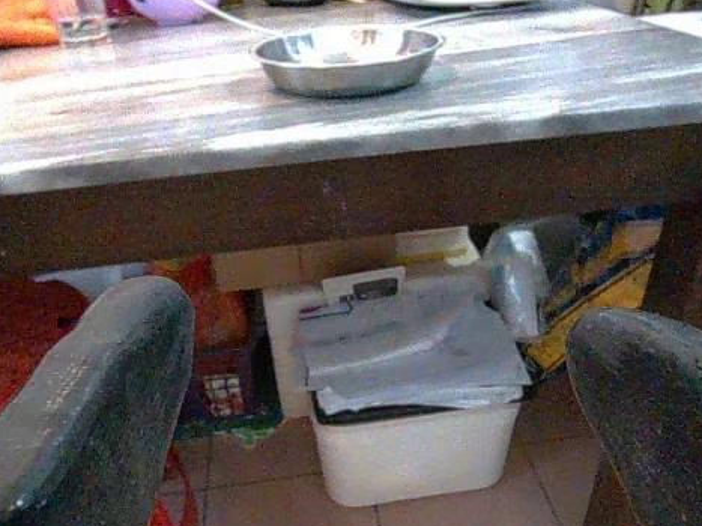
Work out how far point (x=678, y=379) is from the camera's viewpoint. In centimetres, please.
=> Approx. 7.6cm
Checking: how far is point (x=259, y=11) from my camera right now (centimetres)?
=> Approx. 88.3cm
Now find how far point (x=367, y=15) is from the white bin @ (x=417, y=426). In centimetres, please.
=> Approx. 58.6cm
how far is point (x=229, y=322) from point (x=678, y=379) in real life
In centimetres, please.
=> Approx. 102.5cm
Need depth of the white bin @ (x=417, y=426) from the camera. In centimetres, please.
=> Approx. 90.9cm
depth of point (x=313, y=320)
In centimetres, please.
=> Approx. 97.1cm
